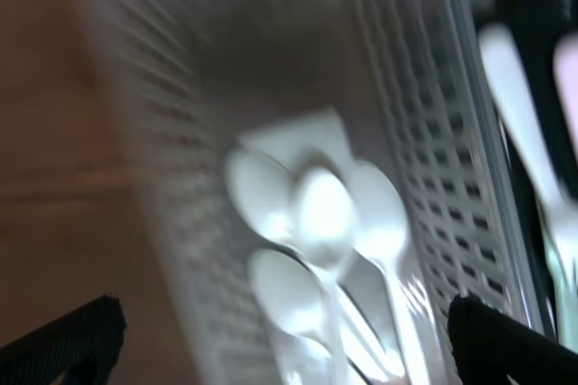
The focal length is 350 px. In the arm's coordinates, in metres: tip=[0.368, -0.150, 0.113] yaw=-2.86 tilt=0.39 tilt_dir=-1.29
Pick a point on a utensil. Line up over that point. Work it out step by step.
Utensil: pixel (568, 219)
Where the gripper would land: (279, 234)
Gap right in the image ≈ 0.176 m
Gap up in the image ≈ 0.012 m
Image right, in the arm's axes = (cos(yaw), sin(yaw)) = (cos(-2.86), sin(-2.86)) = (-0.961, -0.278)
Image up, in the arm's axes = (-sin(yaw), cos(yaw)) = (0.278, -0.961)
Move = gap right × image right + gap up × image up = 0.176 × (-0.961, -0.278) + 0.012 × (0.278, -0.961) = (-0.166, -0.060) m
Goal = tip + move = (0.368, -0.150) + (-0.166, -0.060) = (0.202, -0.210) m
Distance to move = √((-0.166)² + (-0.060)²) = 0.177 m
Already lined up (within 0.02 m)? 0.177 ≥ 0.02, so no
